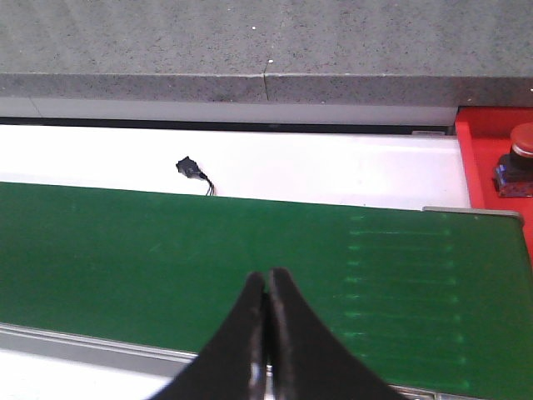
### I'd like the distance from the camera to the red button @ (522, 132). (Unit: cm)
roughly 39.0 centimeters

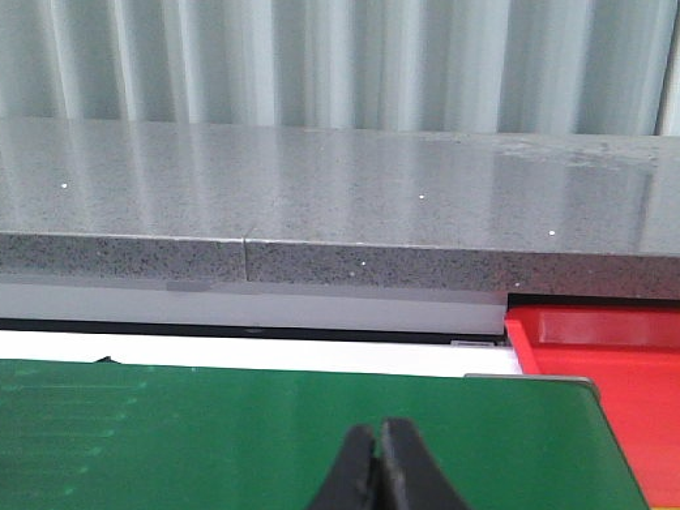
### I'd like the distance from the camera to the green conveyor belt @ (172, 462). (Unit: cm)
roughly 30.8 centimeters

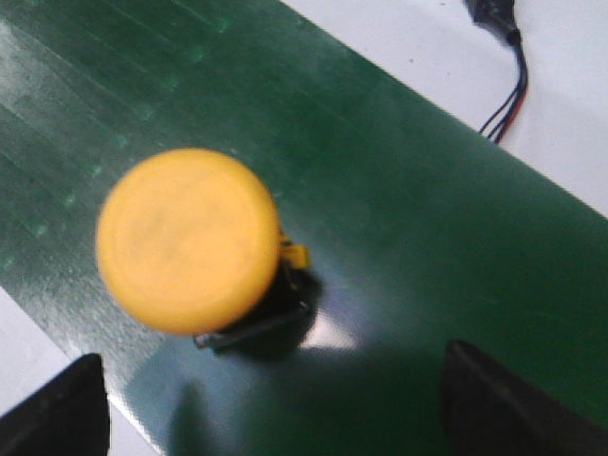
### I'd like the distance from the camera to the yellow button @ (188, 230). (Unit: cm)
roughly 8.5 centimeters

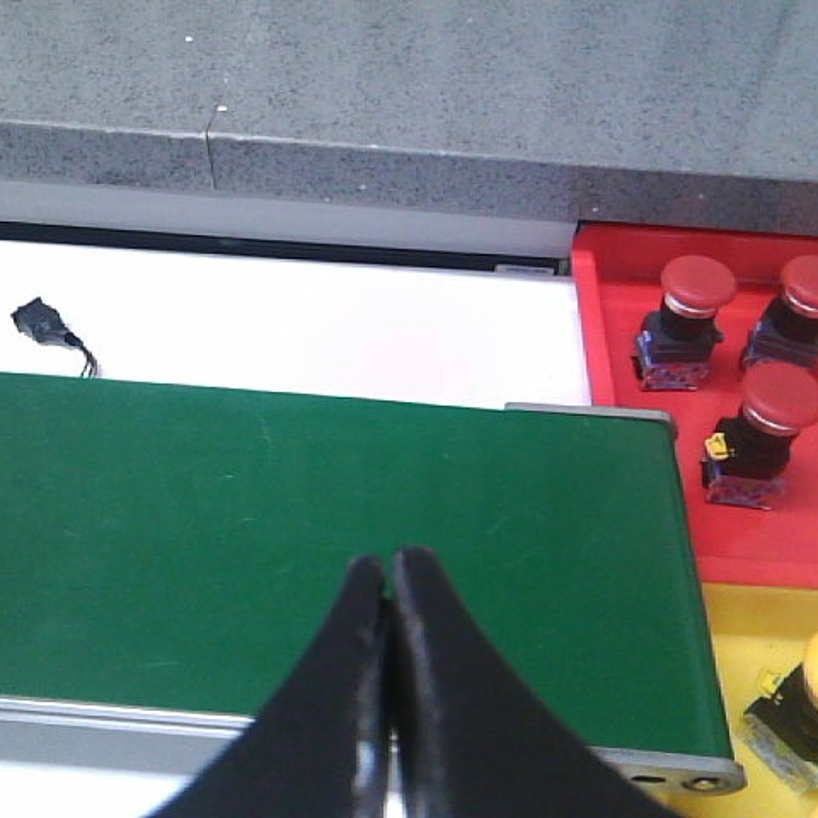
### I'd like the distance from the camera to the red button @ (784, 396). (Unit: cm)
roughly 38.8 centimeters

